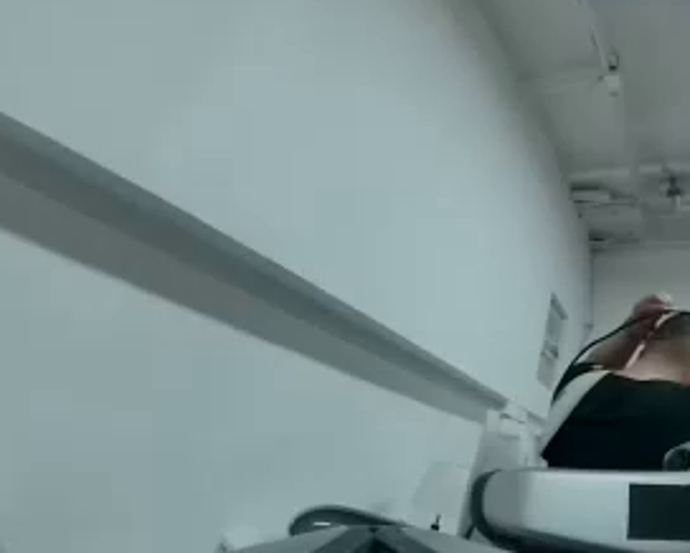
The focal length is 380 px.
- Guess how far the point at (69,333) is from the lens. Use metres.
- I'd estimate 0.646 metres.
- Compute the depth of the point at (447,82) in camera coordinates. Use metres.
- The depth is 1.229 metres.
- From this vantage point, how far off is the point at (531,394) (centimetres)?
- I'd say 160.0 centimetres.
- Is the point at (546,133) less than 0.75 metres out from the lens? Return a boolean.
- false
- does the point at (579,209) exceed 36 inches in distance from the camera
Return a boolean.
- true
